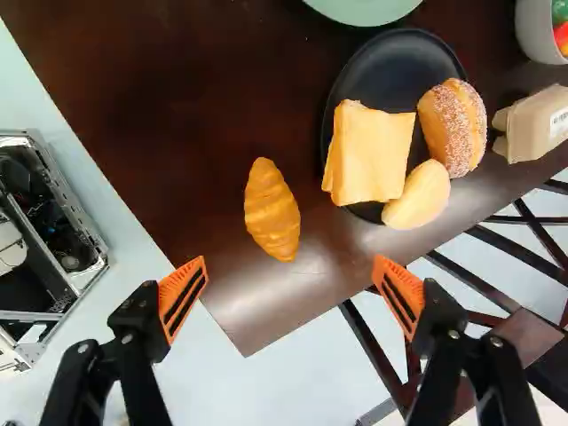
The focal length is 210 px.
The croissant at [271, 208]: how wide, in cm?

6.5

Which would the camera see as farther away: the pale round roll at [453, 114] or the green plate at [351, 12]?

pale round roll

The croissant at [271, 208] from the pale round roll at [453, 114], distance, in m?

0.260

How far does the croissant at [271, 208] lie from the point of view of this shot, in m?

0.244

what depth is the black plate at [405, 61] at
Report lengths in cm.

27.1

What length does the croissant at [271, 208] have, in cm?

11.8

